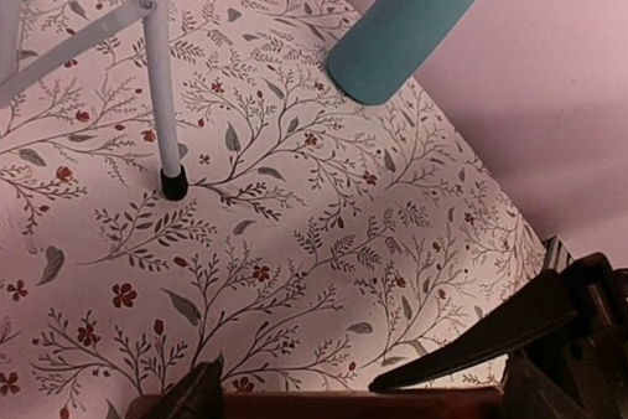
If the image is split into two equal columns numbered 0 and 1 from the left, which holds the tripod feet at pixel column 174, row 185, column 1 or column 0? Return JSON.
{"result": "column 0"}
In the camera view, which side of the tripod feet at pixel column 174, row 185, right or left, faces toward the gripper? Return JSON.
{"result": "right"}
